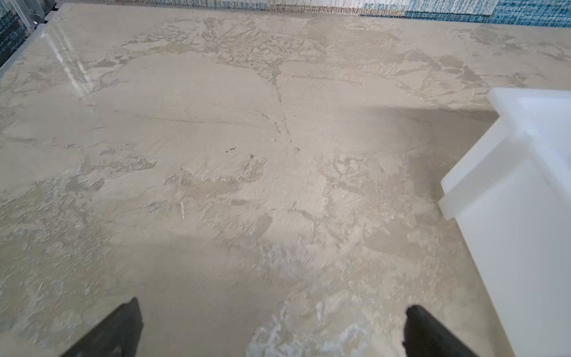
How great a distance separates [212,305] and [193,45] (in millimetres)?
254

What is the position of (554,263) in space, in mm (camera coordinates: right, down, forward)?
(120, 35, 131)

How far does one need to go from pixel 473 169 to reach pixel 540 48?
0.307 m

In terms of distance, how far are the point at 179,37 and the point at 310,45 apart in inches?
5.90

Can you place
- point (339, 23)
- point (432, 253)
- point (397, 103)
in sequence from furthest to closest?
point (339, 23) → point (397, 103) → point (432, 253)

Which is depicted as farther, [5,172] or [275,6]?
[275,6]

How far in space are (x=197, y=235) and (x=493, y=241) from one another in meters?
0.176

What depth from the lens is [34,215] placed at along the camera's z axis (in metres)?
0.176

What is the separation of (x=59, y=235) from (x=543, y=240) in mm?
265

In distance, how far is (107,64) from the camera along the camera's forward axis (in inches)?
10.43

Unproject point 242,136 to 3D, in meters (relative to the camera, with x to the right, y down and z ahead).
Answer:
(-0.037, -0.034, 0.229)

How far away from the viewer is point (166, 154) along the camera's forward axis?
0.212m

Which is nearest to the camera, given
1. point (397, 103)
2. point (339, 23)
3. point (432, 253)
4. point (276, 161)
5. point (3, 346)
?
point (3, 346)

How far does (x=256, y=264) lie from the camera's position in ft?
0.571

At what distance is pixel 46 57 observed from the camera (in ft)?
0.861

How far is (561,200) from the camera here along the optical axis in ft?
0.412

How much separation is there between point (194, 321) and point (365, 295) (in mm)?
100

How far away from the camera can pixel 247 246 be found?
17.9cm

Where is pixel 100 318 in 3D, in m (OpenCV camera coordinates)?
(-0.101, 0.071, 0.149)

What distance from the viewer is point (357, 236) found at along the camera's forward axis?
0.626 ft

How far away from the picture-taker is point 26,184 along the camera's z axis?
18.7 centimetres

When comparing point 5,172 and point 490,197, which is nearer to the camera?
point 490,197

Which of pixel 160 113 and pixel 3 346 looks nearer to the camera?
pixel 3 346
